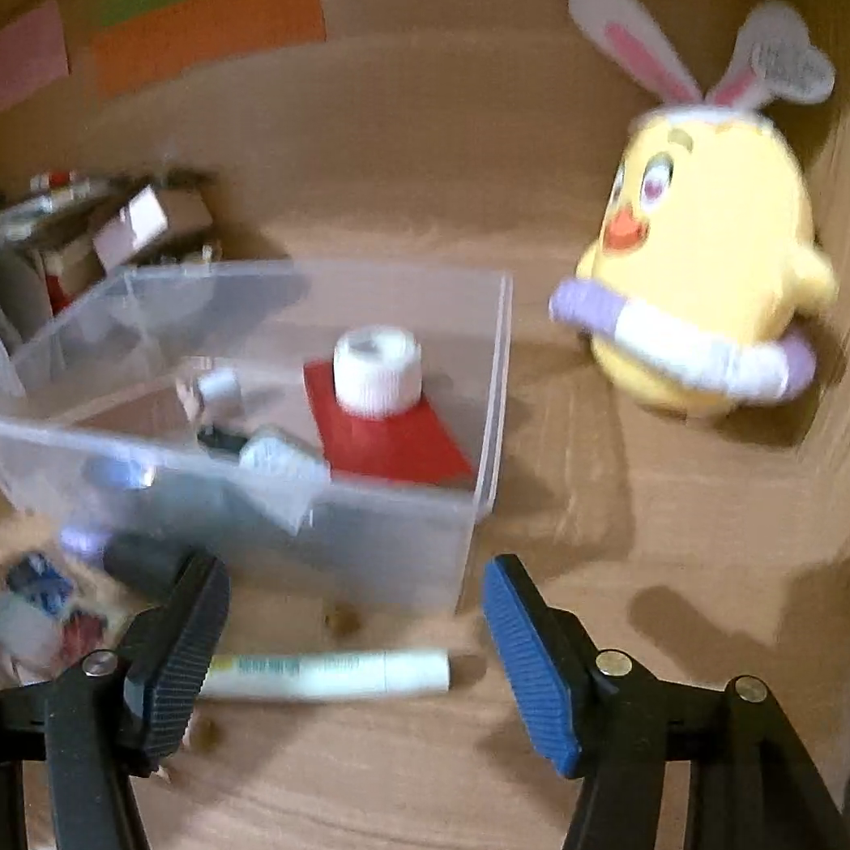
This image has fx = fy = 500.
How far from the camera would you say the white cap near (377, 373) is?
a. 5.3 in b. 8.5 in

b. 8.5 in

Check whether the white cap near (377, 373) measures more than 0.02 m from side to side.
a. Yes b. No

a. Yes

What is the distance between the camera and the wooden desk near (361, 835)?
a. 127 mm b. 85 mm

a. 127 mm

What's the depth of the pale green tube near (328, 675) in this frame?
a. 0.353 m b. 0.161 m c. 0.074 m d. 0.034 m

b. 0.161 m

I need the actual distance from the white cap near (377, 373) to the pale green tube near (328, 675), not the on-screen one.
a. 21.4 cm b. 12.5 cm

b. 12.5 cm

